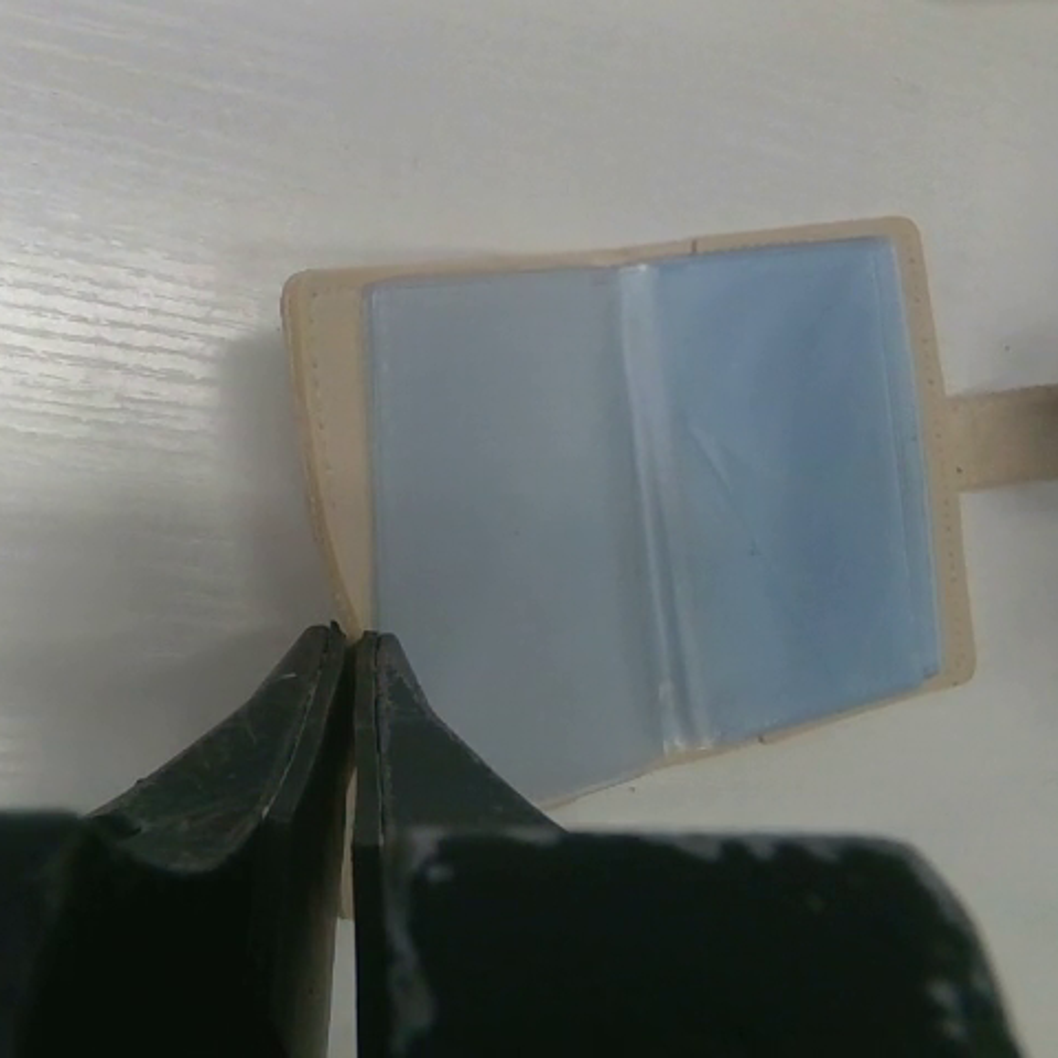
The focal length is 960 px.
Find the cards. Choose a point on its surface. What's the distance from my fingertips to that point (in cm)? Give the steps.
Where the fingertips would meet: pixel (359, 646), depth ≈ 14.9 cm
Cards: pixel (790, 488), depth ≈ 19.5 cm
Ahead = object depth - fingertip depth = 19.5 - 14.9 = 4.6 cm
Right of the fingertips ≈ 8.6 cm
Down from the fingertips ≈ -2.7 cm
Total distance = sqrt(ahead^2 + right^2 + down^2) = sqrt(4.6^2 + 8.6^2 + (-2.7)^2) = 10.1 cm
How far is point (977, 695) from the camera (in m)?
0.224
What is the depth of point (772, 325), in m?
0.191
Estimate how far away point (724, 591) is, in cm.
19.1
